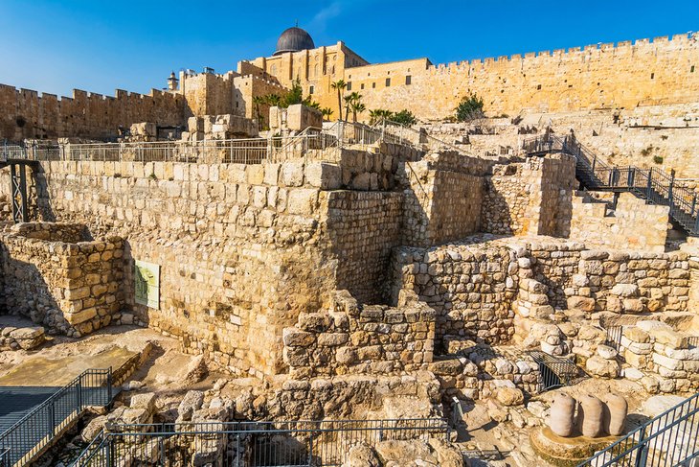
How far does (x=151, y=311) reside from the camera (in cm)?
852

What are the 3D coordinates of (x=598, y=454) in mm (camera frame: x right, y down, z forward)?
(2528, 2232, 3865)

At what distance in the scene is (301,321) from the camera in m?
5.90

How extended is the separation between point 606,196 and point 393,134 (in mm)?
7719

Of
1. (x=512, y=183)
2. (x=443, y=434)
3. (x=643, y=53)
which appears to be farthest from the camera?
(x=643, y=53)

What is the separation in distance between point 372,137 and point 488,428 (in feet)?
23.0

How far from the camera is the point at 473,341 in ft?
25.0

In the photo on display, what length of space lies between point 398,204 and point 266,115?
3484cm

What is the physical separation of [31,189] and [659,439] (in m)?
16.2

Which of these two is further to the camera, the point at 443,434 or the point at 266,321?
the point at 266,321

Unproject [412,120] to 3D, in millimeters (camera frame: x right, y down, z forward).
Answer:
(5699, -10266, 34656)

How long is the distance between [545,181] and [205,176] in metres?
9.34

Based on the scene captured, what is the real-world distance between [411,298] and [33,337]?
760cm

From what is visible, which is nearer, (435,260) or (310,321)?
(310,321)

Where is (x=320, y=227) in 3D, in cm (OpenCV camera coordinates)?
(-49, -10, 640)

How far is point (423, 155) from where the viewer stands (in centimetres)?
983

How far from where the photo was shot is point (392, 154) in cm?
839

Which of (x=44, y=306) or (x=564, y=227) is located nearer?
(x=44, y=306)

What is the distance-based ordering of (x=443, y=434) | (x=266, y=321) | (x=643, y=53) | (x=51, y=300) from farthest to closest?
(x=643, y=53) → (x=51, y=300) → (x=266, y=321) → (x=443, y=434)

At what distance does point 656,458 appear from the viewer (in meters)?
5.05

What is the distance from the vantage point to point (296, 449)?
550 cm

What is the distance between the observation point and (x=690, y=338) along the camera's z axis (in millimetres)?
8039

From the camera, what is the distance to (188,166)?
8.09 metres
